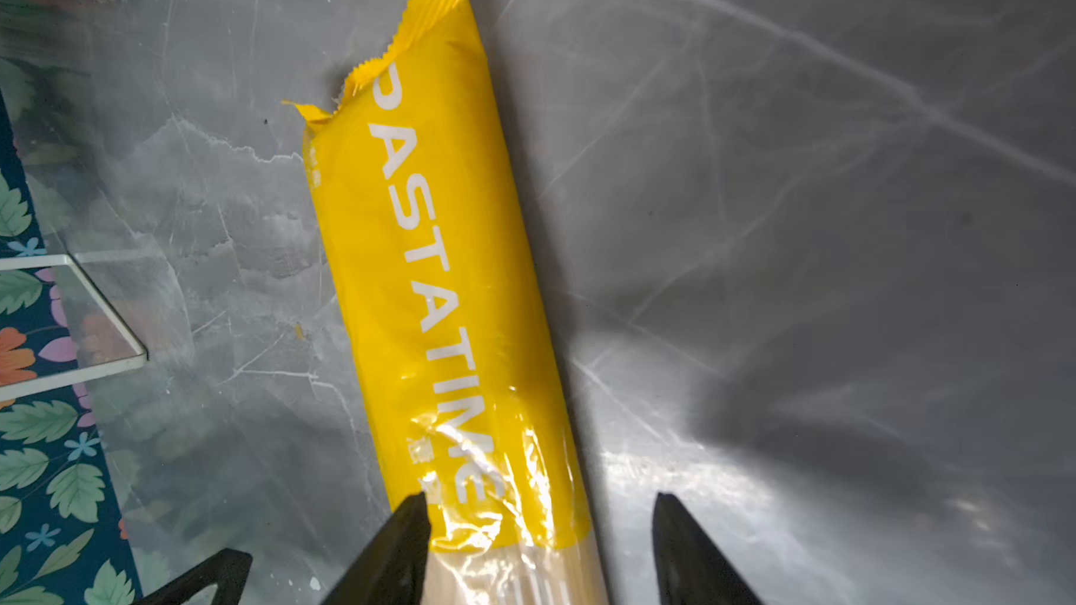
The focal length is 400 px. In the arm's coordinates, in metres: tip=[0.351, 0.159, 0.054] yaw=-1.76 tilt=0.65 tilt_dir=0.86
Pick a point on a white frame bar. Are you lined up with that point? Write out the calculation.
White frame bar: pixel (68, 377)
Spot straight below the gripper: (600, 438)
Gap right in the picture ~ -0.416 m
Gap up in the picture ~ -0.049 m, after correcting for the viewing angle (in raw pixels, the point is above the landing spot)
Picture right, in the arm's axes = (cos(yaw), sin(yaw)) = (cos(-1.76), sin(-1.76)) = (-0.188, -0.982)
Picture up, in the arm's axes = (-sin(yaw), cos(yaw)) = (0.982, -0.188)
Move = gap right * picture right + gap up * picture up = -0.416 * (-0.188, -0.982) + (-0.049) * (0.982, -0.188) = (0.030, 0.418) m
New position = tip + move = (0.351, 0.159) + (0.030, 0.418) = (0.381, 0.577) m
Distance to move = sqrt(0.030**2 + 0.418**2) = 0.419 m
Lined up (within 0.02 m)? 0.419 >= 0.02, so no
